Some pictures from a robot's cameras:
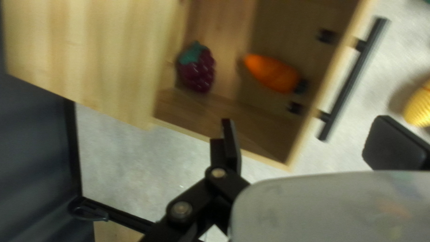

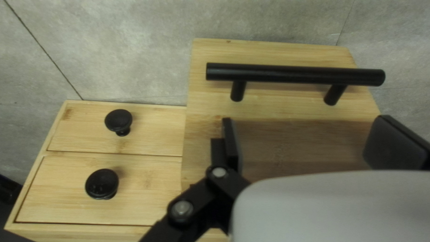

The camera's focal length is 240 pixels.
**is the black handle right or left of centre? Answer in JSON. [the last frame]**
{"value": "left"}

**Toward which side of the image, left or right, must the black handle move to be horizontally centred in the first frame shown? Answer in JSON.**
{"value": "left"}

